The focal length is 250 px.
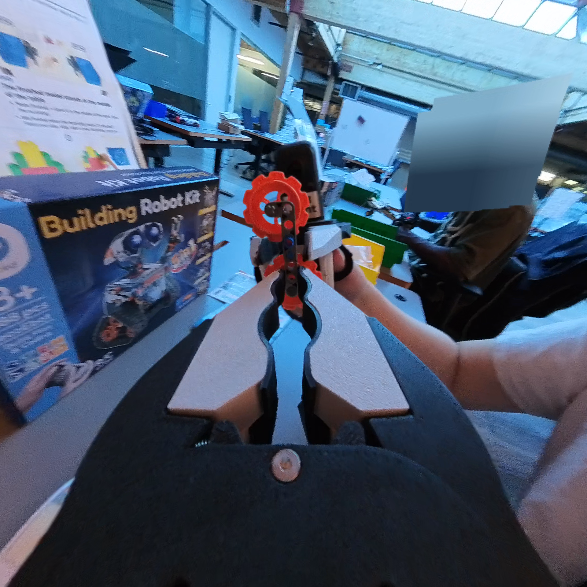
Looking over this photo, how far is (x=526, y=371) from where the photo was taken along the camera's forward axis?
1.010 ft

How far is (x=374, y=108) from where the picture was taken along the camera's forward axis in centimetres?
329.1

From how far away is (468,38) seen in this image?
4355 mm

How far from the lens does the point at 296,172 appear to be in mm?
264

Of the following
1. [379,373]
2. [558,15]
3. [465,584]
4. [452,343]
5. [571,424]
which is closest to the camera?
[465,584]

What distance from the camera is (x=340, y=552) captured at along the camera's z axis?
4.0 cm

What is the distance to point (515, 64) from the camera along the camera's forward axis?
4.271 metres

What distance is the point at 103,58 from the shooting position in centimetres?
33.1

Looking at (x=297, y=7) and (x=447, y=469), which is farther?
(x=297, y=7)

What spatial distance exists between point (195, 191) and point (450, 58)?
7.242 meters

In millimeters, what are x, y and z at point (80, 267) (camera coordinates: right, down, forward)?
(-208, -25, 240)

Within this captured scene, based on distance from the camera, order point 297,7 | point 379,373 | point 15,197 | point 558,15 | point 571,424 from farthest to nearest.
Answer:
point 297,7
point 558,15
point 571,424
point 15,197
point 379,373

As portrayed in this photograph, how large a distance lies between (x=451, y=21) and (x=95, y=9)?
18.331 feet

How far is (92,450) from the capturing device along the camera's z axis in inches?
2.22

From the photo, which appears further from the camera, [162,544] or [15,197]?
[15,197]

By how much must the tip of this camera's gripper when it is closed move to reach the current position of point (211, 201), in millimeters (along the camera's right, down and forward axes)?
(-131, -133, 243)

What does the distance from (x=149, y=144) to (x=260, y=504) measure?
2.368m

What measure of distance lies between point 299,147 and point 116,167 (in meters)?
0.295

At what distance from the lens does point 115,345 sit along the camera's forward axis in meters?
0.326

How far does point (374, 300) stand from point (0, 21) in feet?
1.642

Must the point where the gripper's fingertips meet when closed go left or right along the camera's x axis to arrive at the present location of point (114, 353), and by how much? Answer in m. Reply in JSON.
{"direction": "left", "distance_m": 0.242}

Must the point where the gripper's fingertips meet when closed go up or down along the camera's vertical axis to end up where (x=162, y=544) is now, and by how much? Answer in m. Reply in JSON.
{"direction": "down", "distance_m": 0.056}

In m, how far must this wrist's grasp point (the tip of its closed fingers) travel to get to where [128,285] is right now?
0.255

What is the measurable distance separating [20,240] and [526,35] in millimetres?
7060

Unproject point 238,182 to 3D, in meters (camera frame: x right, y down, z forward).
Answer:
(-0.925, -1.843, 4.106)

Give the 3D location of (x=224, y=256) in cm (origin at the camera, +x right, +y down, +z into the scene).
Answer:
(-18.1, -9.6, 64.4)

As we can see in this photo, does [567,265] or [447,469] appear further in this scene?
[567,265]
